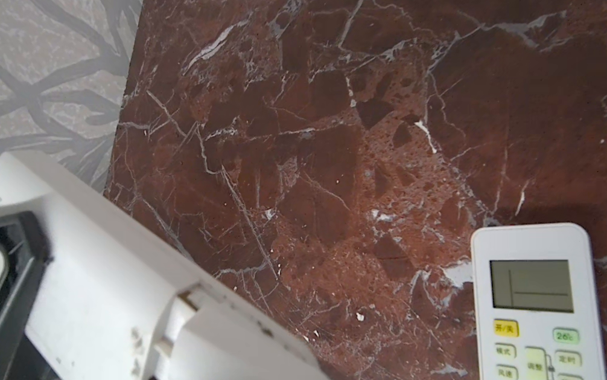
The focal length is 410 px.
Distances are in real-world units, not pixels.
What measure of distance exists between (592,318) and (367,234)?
13.8 centimetres

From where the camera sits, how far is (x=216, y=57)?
48.3cm

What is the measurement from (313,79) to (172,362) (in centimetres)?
32.5

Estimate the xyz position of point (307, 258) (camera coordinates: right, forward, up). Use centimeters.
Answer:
(0.0, 35.2, -5.5)

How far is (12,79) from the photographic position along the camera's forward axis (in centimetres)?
57.0

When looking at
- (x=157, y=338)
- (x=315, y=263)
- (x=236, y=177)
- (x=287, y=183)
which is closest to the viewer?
(x=157, y=338)

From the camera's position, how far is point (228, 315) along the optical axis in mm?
91

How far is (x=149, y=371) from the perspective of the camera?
3.69 inches

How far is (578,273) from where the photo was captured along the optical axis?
0.229 metres

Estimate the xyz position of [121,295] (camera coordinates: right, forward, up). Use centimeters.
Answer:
(-4.6, 9.6, -2.5)

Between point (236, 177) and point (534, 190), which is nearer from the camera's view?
point (534, 190)

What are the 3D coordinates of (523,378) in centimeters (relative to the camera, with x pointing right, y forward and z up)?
(11.3, 23.4, -9.3)

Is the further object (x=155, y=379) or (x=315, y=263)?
(x=315, y=263)

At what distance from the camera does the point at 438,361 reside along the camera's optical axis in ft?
0.905

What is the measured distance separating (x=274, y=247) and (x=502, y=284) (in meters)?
0.189

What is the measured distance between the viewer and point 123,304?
0.313ft

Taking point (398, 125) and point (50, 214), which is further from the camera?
point (398, 125)

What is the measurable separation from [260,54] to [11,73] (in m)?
0.423

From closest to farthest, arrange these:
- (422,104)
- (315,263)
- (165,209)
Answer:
(422,104) → (315,263) → (165,209)

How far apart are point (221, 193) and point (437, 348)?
25.3 centimetres

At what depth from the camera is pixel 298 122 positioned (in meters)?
0.384

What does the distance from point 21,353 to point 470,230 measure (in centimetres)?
25.3

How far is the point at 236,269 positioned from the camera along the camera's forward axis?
402 millimetres
